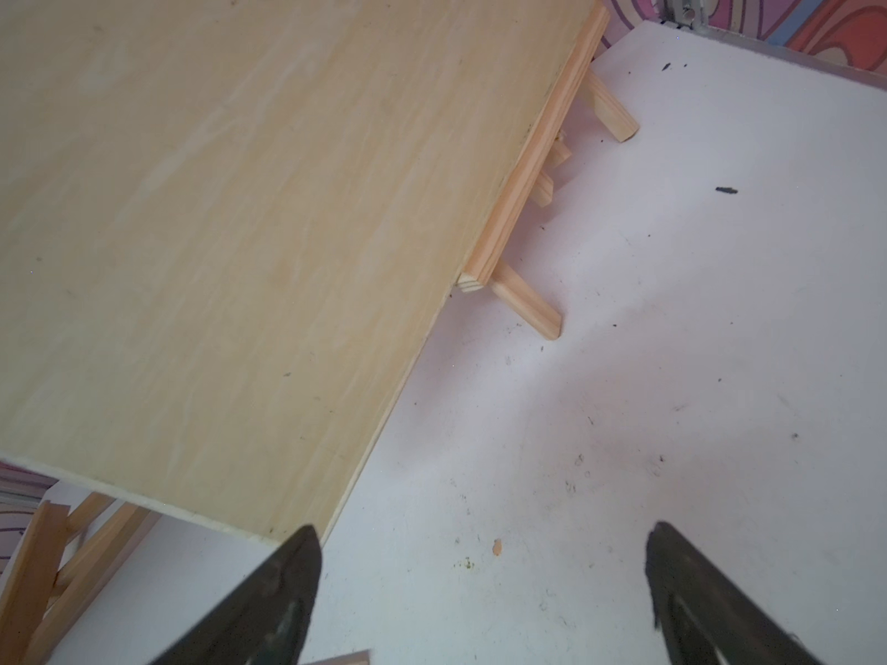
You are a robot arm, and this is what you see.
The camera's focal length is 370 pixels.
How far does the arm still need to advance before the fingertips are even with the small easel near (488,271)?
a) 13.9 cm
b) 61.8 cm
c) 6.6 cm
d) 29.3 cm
a) 13.9 cm
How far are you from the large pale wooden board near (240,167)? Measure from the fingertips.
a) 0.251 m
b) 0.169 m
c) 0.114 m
b) 0.169 m
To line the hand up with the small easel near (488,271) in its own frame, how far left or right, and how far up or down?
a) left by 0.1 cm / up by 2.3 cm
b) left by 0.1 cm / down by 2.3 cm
a) left by 0.1 cm / up by 2.3 cm
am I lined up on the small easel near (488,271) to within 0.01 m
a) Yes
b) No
b) No
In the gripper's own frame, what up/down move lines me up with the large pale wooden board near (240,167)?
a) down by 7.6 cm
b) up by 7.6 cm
b) up by 7.6 cm
